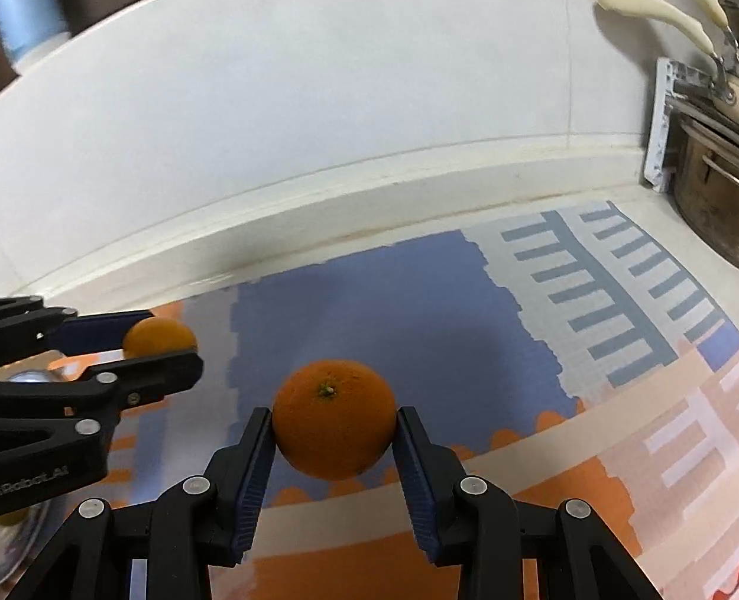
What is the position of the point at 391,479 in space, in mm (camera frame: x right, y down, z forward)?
(12, 86, 160)

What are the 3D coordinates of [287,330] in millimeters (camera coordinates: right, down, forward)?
(-55, 21, 240)

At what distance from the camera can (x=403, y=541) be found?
5.35 inches

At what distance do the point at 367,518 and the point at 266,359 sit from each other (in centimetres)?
12.0

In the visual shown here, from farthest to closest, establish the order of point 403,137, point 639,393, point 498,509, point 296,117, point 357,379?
point 403,137 > point 296,117 > point 639,393 > point 357,379 > point 498,509

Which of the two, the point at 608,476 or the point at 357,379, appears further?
the point at 608,476

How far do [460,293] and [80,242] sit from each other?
1.077ft

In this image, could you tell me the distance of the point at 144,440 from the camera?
0.18 m

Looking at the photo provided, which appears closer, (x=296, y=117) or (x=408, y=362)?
(x=408, y=362)

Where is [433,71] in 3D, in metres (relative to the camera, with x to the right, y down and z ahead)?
(0.055, -0.182, 0.248)

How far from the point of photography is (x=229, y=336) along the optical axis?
0.24 meters

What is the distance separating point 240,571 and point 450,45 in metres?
0.37

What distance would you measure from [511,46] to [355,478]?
1.118ft

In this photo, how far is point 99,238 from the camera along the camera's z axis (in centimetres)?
25.9

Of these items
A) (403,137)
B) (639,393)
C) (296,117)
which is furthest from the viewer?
(403,137)

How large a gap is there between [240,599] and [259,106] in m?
0.31

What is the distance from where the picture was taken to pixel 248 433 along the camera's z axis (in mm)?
98

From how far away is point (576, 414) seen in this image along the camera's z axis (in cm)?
16.9

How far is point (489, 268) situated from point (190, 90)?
0.26 metres

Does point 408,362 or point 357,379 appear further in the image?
point 408,362

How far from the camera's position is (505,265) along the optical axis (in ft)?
0.85

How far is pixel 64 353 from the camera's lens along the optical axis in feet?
0.39

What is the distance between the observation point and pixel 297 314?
24.9cm
